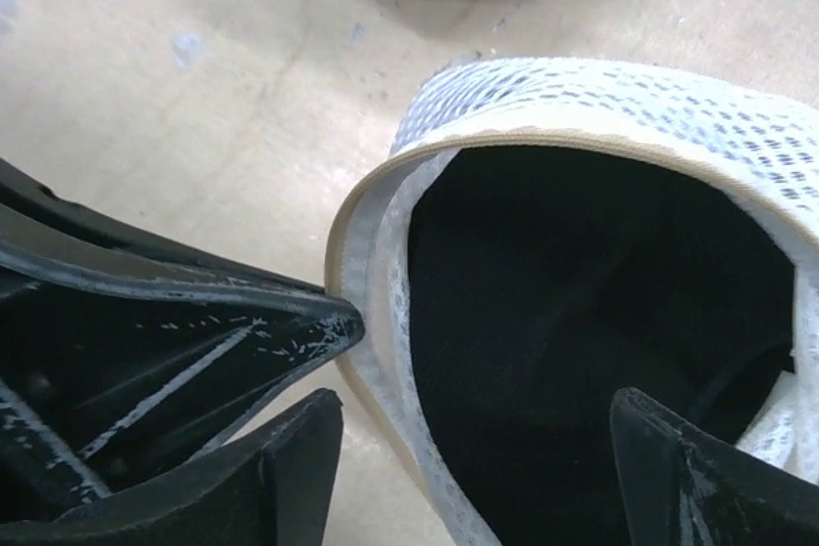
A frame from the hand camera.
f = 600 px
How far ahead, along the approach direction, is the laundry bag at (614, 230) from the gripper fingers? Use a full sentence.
Projected onto the approach axis, the distance from the fingertips to the laundry bag at (614, 230) comes to 4.6 cm.
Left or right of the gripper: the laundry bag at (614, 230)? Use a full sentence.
The laundry bag at (614, 230) is positioned to the gripper's right.
